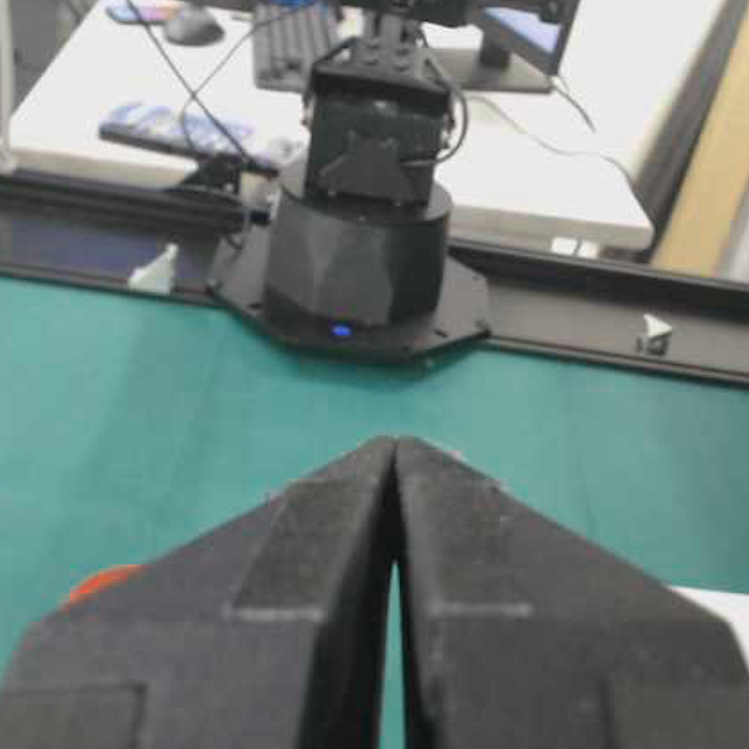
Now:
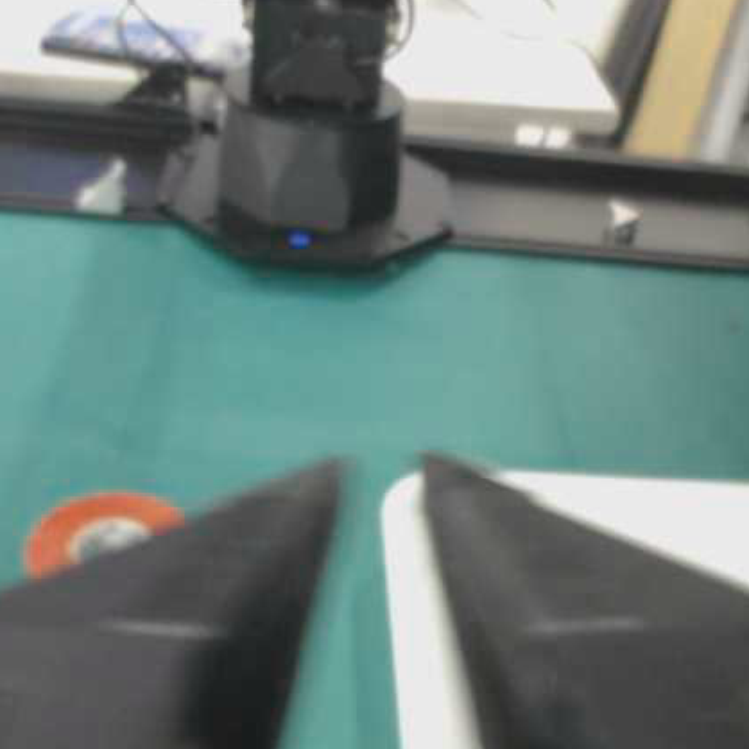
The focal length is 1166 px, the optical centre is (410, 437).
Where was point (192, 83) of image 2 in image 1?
[245, 175]
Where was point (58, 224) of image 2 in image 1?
[108, 301]
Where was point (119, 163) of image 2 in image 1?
[172, 247]
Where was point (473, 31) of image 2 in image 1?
[515, 144]
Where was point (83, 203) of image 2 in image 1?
[135, 281]
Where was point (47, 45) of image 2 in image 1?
[104, 131]
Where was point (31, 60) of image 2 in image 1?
[88, 143]
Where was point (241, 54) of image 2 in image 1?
[291, 151]
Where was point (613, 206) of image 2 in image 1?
[647, 319]
